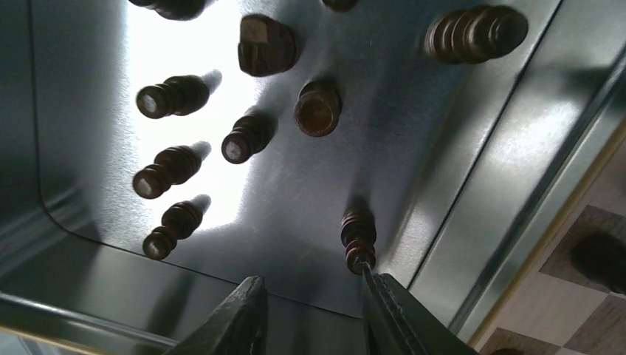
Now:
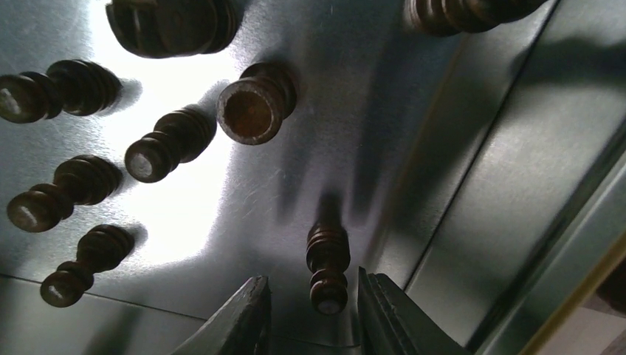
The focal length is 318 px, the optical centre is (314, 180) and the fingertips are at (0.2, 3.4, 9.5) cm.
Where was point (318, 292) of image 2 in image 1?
[352, 256]
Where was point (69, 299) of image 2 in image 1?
[161, 254]
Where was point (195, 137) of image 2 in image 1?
[264, 134]
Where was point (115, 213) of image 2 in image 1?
[190, 193]
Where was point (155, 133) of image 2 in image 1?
[240, 128]
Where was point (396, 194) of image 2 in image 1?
[415, 185]
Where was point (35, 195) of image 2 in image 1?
[151, 171]
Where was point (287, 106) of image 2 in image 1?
[338, 111]
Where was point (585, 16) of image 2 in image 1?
[560, 50]
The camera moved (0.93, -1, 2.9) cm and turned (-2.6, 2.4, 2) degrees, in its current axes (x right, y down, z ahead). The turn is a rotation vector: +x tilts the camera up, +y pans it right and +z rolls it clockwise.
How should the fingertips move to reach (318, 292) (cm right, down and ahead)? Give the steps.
In image 1: (352, 256)
Lens distortion: small
Corrected for the turn = (352, 256) rotated by (2.6, -2.4, -2) degrees = (341, 239)
Disparity in y = 239 - 292 = -53 px
Pixels from centre = 239 - 180 = 59 px
Depth = (focal length * move down - pixels from centre * move ahead) / disparity = (318 * (-1) - 59 * 2.9) / (-53) = (-318 - 171.1) / (-53) = -489.1 / (-53) = 9.2 cm
Right of the camera = (x - centre x) * depth / focal length = (318 - 314) * 9.2 / 318 = 0.1 cm
Down from the camera = (y - centre y) * depth / focal length = (292 - 180) * 9.2 / 318 = 3.2 cm
From the fingertips = (right, down, depth) - fingertips = (0.1, 3.2, 9.2) - (0.2, 3.4, 9.5) = (-0.1, -0.2, -0.3) cm
Would the fingertips close on that exact spot? yes
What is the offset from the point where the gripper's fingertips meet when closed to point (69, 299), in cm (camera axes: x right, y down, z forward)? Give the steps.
In image 1: (161, 254)
Lens distortion: small
Corrected for the turn = (161, 254) rotated by (2.6, -2.4, -2) degrees = (148, 246)
Disparity in x = 148 - 69 = 79 px
Pixels from centre = 148 - 314 = -166 px
Depth = (focal length * move right - pixels from centre * move ahead) / disparity = (318 * 0.93 - (-166) * 2.9) / 79 = (295.74 - (-481.4)) / 79 = 777.14 / 79 = 9.8 cm
Right of the camera = (x - centre x) * depth / focal length = (69 - 314) * 9.8 / 318 = -7.6 cm
Down from the camera = (y - centre y) * depth / focal length = (299 - 180) * 9.8 / 318 = 3.7 cm
From the fingertips = (right, down, depth) - fingertips = (-7.6, 3.7, 9.8) - (0.2, 3.4, 9.5) = (-7.8, 0.3, 0.3) cm
Would the fingertips close on that exact spot? no
